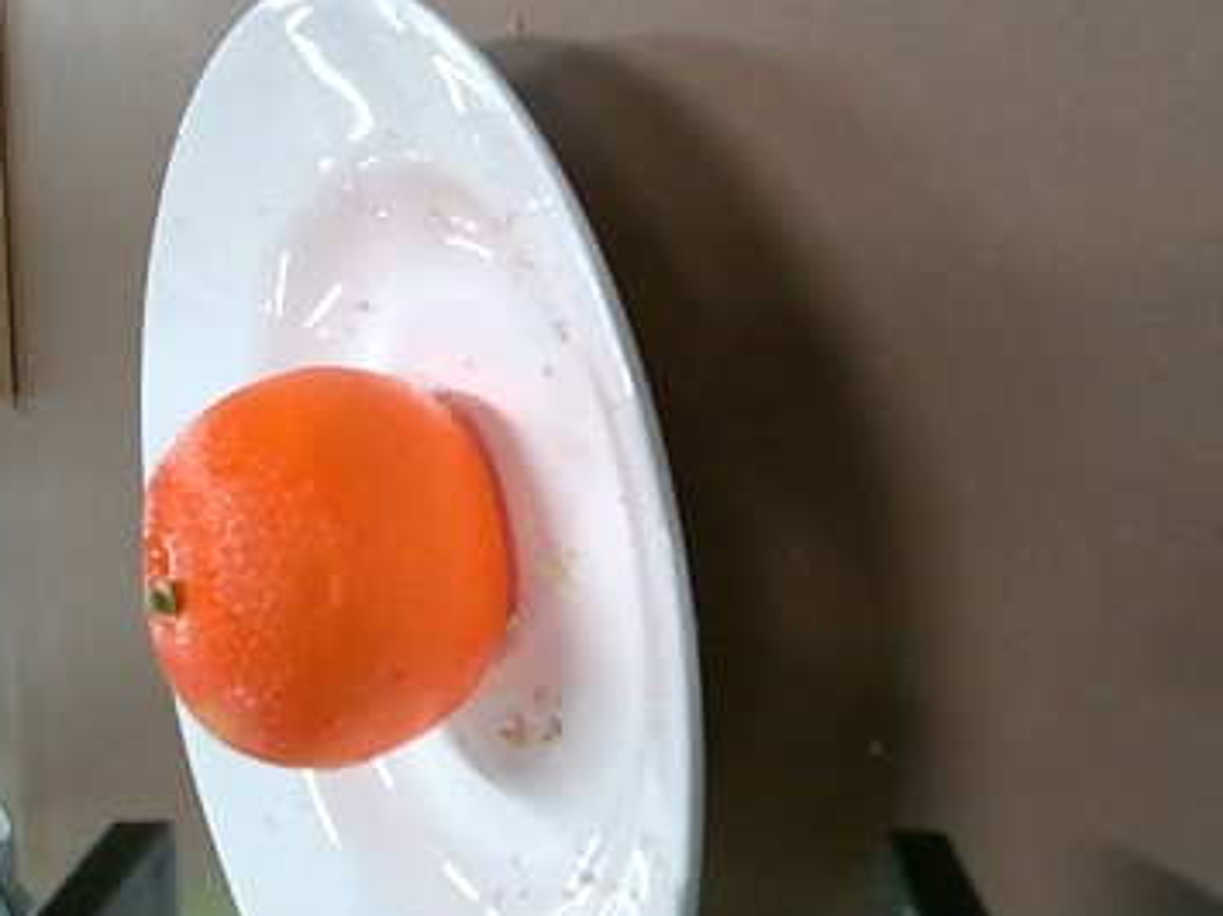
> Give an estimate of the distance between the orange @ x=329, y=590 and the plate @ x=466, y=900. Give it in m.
About 0.089 m apart.
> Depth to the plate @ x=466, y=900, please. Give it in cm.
It's about 27.4 cm away.
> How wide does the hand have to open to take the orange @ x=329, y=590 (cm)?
Around 6.6 cm, I'd say.
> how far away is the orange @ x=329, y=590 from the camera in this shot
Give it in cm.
It's roughly 22.3 cm from the lens.
